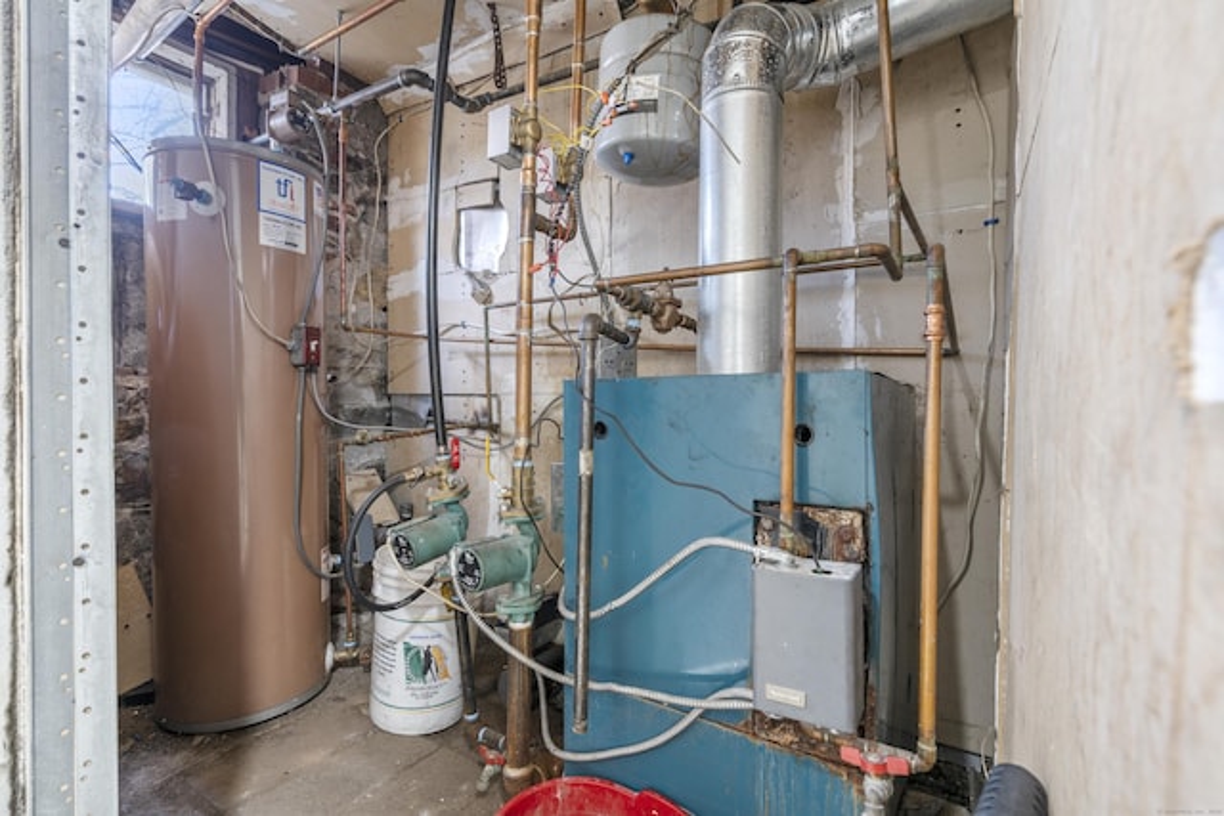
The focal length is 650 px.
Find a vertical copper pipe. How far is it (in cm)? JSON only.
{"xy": [930, 513], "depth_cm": 107.4}
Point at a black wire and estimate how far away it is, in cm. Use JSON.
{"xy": [695, 484], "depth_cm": 121.3}
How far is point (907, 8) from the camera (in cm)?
140.4
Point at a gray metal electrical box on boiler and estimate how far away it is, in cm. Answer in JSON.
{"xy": [809, 643], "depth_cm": 101.7}
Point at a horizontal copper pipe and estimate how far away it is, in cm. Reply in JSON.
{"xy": [773, 264], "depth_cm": 122.4}
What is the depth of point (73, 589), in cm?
96.6
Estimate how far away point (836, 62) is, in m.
1.51
